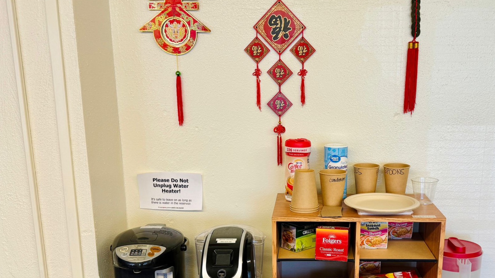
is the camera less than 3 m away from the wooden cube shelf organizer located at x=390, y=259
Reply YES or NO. YES
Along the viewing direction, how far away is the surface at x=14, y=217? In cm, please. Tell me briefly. The z-distance from the camera to the surface at x=14, y=217 is 174.5 cm.
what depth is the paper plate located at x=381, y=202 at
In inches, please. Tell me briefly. The camera is separated from the paper plate located at x=381, y=202 by 69.4 in.
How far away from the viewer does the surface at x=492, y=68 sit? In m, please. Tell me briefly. The surface at x=492, y=68 is at a depth of 1.825 m.
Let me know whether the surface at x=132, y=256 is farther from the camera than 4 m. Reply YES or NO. NO
